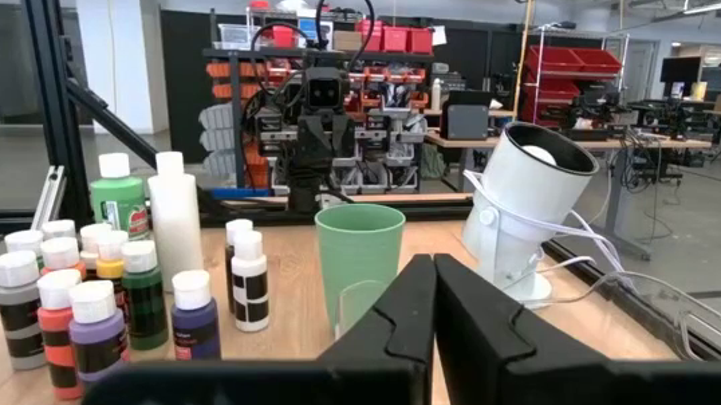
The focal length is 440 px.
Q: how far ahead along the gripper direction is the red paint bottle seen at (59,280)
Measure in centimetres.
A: 19 cm
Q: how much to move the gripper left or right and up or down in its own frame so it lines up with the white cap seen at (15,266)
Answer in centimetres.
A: Left by 32 cm, then down by 12 cm
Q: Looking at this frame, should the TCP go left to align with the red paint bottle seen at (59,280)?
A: Yes
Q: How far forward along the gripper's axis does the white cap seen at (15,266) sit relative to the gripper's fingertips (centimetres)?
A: 22 cm
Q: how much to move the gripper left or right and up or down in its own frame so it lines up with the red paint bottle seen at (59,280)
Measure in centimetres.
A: Left by 26 cm, then down by 12 cm
